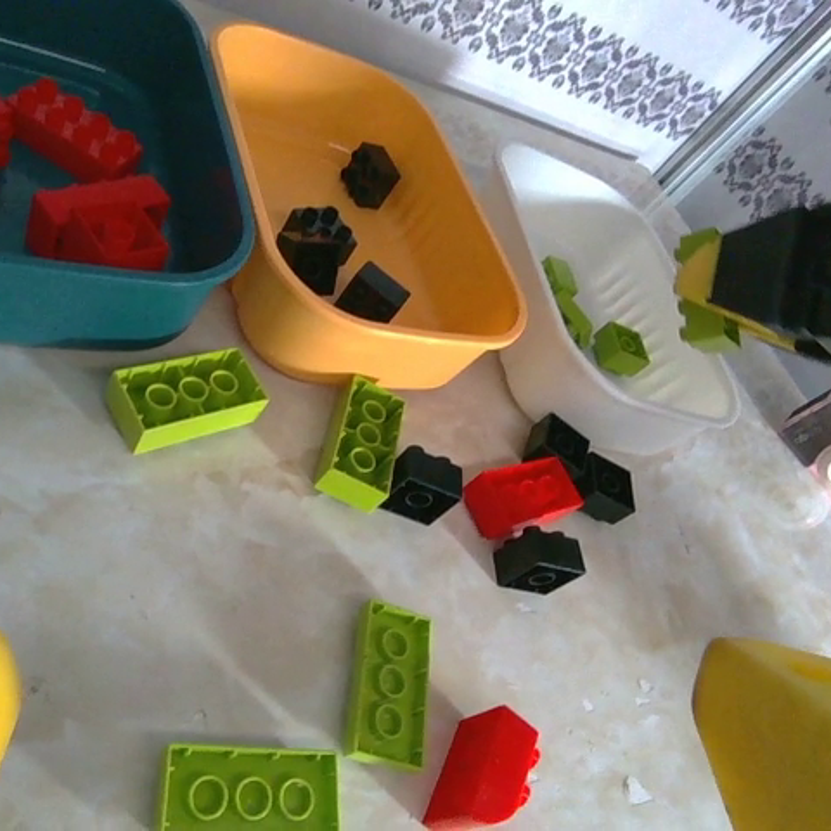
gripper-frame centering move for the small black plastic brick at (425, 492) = Go 3 centimetres right and 10 centimetres down.
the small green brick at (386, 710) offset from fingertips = Right 1 centimetre, down 15 centimetres, forward 13 centimetres.
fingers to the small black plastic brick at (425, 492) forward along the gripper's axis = 21 centimetres.
